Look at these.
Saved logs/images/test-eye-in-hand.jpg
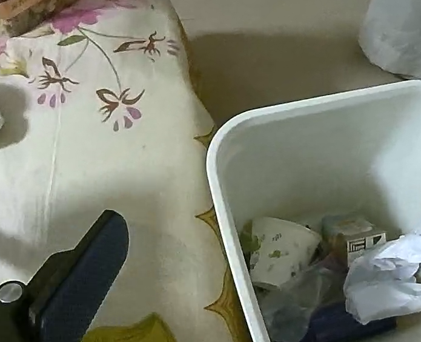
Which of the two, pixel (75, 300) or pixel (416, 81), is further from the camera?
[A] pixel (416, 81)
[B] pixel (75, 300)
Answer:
[A] pixel (416, 81)
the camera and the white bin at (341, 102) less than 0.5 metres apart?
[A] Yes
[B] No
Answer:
[A] Yes
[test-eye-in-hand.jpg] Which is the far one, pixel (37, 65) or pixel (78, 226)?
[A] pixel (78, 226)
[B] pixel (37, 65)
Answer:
[B] pixel (37, 65)
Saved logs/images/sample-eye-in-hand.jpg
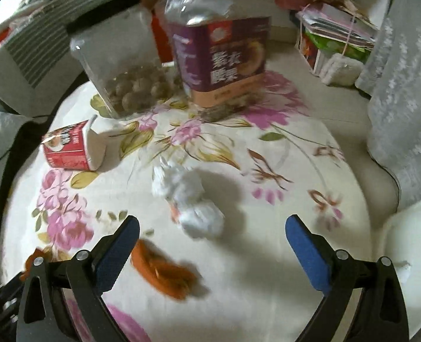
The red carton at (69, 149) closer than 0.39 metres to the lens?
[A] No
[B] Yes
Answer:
[B] Yes
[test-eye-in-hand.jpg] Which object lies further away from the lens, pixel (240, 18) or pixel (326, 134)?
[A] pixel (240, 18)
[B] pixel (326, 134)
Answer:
[A] pixel (240, 18)
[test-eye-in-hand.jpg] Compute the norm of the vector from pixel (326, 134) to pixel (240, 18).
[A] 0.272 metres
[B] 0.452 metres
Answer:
[B] 0.452 metres
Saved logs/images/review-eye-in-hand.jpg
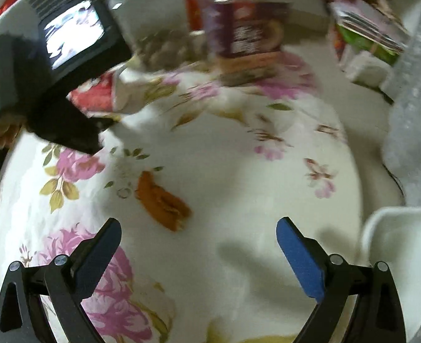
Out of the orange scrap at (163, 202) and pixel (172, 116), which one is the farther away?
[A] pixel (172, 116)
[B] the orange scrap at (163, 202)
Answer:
[A] pixel (172, 116)
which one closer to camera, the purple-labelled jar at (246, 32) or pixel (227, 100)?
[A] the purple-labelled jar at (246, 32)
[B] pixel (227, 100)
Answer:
[A] the purple-labelled jar at (246, 32)
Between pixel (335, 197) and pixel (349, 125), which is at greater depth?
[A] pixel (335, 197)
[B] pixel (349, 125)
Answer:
[B] pixel (349, 125)
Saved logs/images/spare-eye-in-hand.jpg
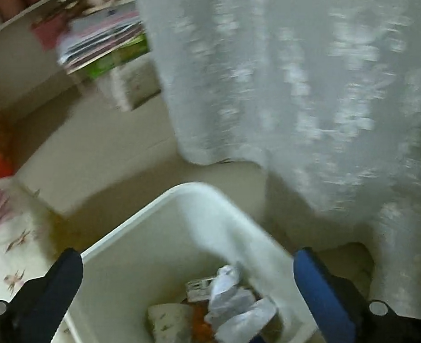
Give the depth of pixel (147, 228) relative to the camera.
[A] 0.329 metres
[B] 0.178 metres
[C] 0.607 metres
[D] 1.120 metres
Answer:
[A] 0.329 metres
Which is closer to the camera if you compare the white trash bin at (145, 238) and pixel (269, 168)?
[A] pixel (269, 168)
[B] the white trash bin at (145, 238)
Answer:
[B] the white trash bin at (145, 238)
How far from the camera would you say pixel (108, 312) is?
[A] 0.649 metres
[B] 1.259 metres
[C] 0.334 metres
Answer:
[C] 0.334 metres
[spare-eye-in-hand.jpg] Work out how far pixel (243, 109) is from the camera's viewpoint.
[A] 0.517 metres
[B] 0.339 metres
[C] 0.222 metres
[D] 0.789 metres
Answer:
[A] 0.517 metres
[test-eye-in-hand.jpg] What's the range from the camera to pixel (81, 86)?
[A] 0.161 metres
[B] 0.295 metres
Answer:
[B] 0.295 metres
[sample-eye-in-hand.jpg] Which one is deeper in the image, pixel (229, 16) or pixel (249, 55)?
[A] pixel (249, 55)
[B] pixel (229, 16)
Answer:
[A] pixel (249, 55)
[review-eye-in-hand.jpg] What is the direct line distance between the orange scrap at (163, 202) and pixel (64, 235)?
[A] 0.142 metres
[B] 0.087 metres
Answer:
[A] 0.142 metres
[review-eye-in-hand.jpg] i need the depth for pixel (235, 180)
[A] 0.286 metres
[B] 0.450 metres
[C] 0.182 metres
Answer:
[C] 0.182 metres
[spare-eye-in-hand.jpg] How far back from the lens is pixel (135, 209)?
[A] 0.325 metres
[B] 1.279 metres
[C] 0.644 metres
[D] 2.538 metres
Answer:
[C] 0.644 metres
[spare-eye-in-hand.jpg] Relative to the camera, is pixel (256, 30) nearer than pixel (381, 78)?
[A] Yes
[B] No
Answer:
[B] No
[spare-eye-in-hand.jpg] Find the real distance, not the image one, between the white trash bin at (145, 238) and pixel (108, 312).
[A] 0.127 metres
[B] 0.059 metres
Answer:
[A] 0.127 metres
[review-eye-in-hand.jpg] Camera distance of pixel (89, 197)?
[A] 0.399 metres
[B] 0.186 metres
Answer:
[B] 0.186 metres
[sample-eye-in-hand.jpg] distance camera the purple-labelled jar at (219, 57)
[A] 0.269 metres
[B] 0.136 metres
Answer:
[B] 0.136 metres
